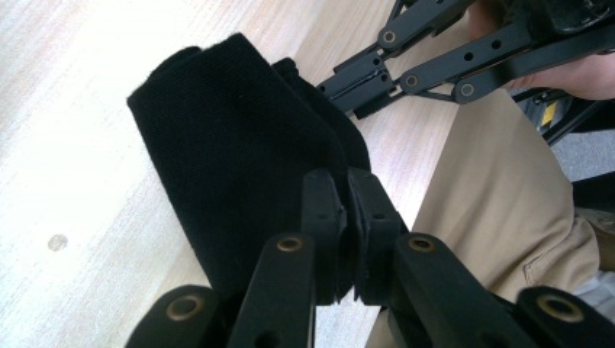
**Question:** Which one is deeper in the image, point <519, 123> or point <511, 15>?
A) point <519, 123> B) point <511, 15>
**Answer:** A

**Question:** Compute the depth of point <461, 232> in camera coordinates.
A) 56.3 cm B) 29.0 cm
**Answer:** B

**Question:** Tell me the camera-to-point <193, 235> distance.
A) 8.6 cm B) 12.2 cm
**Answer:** B

